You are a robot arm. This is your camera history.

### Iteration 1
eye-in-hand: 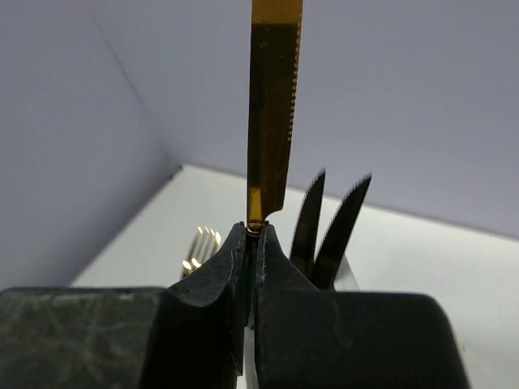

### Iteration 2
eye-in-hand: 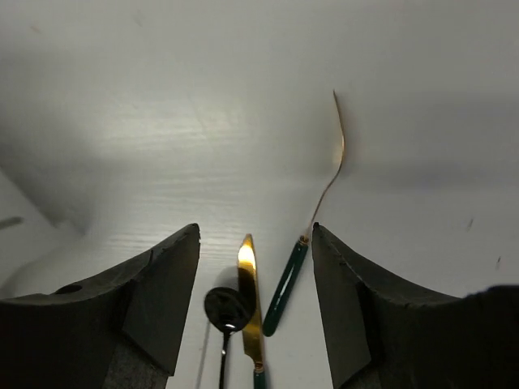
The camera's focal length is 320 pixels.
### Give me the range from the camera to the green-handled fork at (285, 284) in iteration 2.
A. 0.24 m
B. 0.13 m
A

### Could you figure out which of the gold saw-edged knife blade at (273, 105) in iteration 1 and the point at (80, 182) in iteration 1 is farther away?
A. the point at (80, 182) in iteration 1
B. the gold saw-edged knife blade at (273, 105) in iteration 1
A

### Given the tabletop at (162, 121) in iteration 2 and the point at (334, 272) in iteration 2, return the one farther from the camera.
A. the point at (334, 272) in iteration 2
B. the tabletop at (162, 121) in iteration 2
B

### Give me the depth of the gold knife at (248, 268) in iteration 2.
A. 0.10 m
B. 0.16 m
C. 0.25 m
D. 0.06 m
C

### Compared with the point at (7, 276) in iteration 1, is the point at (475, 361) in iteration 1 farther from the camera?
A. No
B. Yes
A

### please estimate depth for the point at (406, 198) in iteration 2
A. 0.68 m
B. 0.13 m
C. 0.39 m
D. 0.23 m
D

